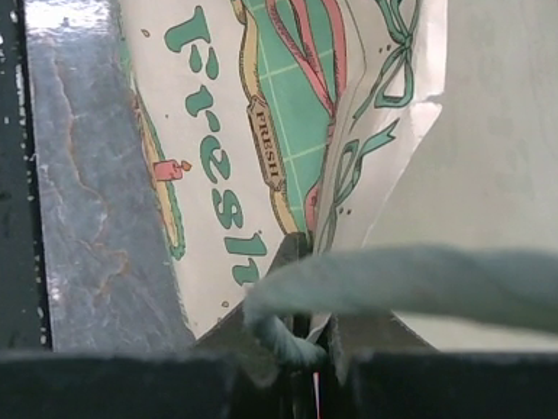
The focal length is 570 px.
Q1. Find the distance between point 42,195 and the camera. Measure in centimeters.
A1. Roughly 31.5 cm.

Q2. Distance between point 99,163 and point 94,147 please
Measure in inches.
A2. Roughly 0.4 in.

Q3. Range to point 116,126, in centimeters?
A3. Roughly 32.2 cm.

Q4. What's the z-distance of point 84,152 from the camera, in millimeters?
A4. Roughly 318 mm.

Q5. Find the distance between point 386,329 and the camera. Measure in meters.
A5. Roughly 0.086 m.

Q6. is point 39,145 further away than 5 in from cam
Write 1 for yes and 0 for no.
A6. 1

